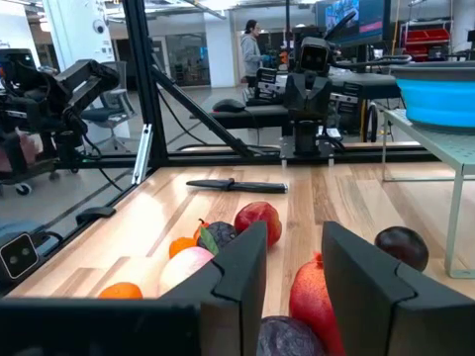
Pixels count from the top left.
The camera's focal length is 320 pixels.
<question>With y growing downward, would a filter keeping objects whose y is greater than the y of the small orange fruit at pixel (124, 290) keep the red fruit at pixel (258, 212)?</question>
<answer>no</answer>
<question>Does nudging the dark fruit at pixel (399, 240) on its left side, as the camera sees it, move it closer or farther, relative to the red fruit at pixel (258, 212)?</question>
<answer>farther</answer>
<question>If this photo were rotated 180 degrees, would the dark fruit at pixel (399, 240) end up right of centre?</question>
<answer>no</answer>
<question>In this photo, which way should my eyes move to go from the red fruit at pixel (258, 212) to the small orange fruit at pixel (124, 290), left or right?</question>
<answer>left</answer>
